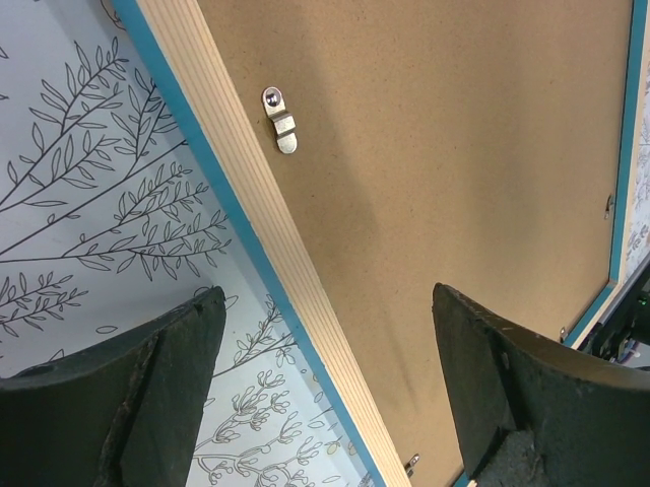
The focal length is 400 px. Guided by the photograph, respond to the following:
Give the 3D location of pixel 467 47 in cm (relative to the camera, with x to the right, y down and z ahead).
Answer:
(6.4, -9.3, 18.5)

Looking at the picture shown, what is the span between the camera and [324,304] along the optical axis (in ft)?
0.529

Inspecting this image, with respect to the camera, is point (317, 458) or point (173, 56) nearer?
point (173, 56)

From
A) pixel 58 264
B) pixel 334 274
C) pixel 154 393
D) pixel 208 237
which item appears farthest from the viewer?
pixel 334 274

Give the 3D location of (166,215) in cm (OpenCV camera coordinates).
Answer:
(-5.5, -1.0, 13.2)

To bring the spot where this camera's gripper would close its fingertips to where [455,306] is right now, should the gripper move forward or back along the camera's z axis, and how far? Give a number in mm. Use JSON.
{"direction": "back", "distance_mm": 28}

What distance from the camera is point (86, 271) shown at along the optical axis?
0.122 m

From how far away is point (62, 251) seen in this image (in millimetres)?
117

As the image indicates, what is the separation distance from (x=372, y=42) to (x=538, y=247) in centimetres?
20.8

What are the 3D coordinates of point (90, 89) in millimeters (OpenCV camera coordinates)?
(-67, -43, 110)

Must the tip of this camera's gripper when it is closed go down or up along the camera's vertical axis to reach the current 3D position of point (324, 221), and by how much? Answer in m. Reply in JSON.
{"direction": "up", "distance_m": 0.029}

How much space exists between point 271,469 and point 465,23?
0.232 meters

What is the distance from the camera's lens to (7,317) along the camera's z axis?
0.370 ft

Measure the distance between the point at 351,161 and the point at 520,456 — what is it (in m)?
0.115

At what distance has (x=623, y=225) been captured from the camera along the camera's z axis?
1.231 feet

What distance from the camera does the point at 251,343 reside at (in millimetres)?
168

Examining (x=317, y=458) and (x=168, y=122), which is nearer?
(x=168, y=122)

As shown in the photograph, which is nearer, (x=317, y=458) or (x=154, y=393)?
(x=154, y=393)

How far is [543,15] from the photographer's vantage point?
0.216m

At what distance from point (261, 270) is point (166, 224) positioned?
0.129ft

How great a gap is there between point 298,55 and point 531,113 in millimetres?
165

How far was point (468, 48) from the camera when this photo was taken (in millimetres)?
186

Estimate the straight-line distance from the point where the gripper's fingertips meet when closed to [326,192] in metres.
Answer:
0.041

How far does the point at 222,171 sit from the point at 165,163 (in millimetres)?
22

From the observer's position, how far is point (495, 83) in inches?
8.09

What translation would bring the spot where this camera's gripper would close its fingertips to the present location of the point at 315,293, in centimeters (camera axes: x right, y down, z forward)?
(-0.4, 0.0, 0.7)

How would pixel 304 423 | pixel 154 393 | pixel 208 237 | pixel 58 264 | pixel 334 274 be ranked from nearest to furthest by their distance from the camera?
pixel 154 393
pixel 58 264
pixel 208 237
pixel 334 274
pixel 304 423
